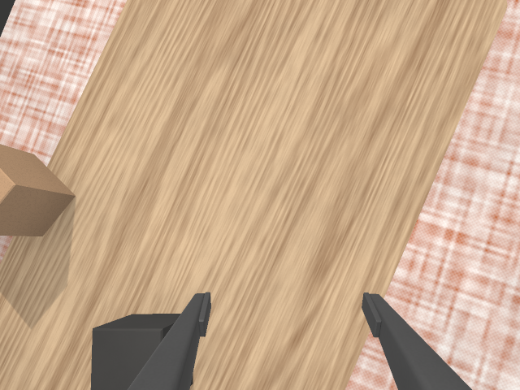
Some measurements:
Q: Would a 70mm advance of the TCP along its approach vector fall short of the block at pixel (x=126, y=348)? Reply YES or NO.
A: NO
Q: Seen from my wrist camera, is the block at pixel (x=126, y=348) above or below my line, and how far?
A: That's 78mm down, gripper frame.
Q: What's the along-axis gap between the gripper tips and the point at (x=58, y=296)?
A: The point at (x=58, y=296): 123mm.
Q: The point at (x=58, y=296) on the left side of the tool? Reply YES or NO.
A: YES
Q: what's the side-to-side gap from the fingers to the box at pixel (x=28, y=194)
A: Approximately 193mm left.
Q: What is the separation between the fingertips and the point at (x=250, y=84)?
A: My estimate: 201mm.
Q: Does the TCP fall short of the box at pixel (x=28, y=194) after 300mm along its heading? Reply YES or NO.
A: NO
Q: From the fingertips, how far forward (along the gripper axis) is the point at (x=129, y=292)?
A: 113mm along the approach axis.
